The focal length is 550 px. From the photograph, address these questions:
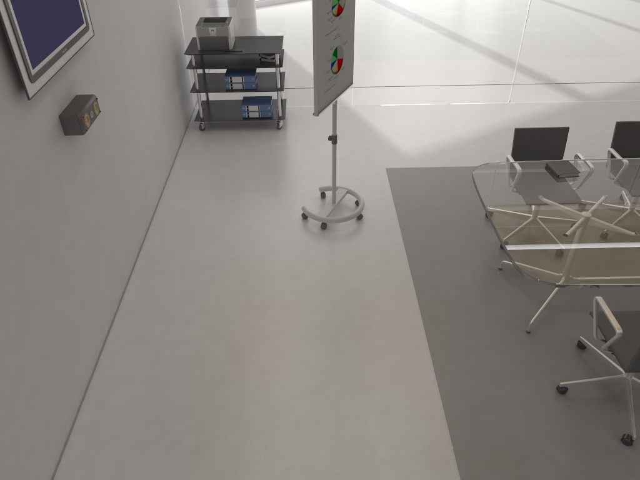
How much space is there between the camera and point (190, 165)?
5.48 m

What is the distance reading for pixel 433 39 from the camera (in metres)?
6.16

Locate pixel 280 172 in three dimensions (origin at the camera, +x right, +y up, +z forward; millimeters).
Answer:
(-384, 656, 5360)

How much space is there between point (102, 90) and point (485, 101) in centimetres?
455

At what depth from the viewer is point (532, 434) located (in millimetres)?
3035

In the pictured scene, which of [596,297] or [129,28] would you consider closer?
[596,297]

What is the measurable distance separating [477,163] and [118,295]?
11.6 feet

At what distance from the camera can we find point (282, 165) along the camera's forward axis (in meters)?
5.47

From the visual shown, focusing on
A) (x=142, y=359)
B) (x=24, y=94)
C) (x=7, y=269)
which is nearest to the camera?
(x=7, y=269)

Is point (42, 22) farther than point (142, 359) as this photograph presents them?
No

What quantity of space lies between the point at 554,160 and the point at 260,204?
2411 mm

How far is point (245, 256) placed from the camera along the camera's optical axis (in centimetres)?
431

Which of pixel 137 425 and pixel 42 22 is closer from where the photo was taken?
pixel 42 22

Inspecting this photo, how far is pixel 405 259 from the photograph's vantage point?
4267mm

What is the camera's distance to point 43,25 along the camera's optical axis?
109 inches

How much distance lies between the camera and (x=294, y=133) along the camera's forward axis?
6.03 meters

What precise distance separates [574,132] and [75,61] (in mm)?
4998

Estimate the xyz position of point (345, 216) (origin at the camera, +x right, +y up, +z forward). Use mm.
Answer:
(213, 192, 4546)

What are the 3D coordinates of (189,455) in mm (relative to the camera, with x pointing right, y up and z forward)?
(-694, -1150, 2953)

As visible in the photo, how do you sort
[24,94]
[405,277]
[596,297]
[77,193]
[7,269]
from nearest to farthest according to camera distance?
[7,269], [24,94], [596,297], [77,193], [405,277]

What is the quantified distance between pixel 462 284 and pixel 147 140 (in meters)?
2.82

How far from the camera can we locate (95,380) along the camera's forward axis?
3360mm

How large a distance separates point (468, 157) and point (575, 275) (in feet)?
9.08
